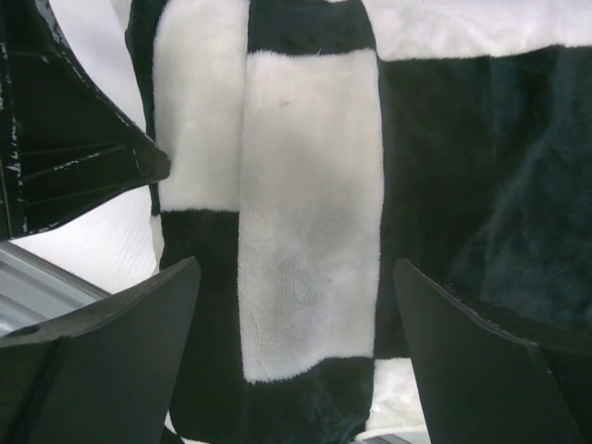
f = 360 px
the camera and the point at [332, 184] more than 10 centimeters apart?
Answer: yep
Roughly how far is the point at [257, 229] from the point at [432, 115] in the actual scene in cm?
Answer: 11.8
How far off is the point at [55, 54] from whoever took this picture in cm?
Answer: 11.3
